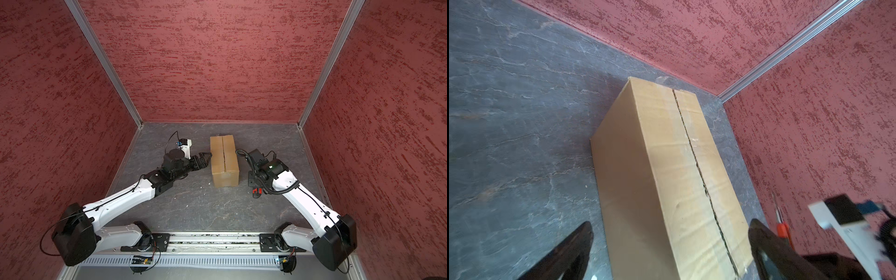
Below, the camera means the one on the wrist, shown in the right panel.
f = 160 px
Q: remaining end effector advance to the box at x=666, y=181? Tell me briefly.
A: 60 millimeters forward.
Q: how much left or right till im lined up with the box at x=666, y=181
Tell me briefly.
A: Roughly 2 millimeters to the left.
